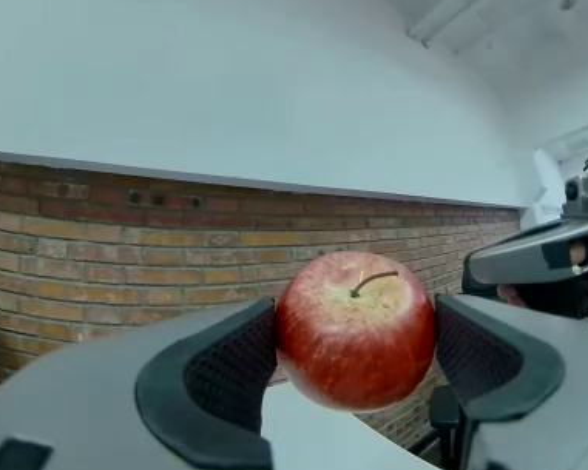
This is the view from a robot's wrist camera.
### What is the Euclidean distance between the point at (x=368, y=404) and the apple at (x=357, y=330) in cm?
3.1 cm

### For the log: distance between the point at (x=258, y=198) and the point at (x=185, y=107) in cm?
37.6 cm

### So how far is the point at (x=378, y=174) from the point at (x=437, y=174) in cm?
45.4 cm

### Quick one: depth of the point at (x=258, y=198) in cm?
83.6 cm

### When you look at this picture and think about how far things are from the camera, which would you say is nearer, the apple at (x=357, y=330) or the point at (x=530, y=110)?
the apple at (x=357, y=330)

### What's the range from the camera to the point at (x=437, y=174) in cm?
105.2 cm

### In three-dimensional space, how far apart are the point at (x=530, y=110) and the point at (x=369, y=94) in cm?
255.2 cm

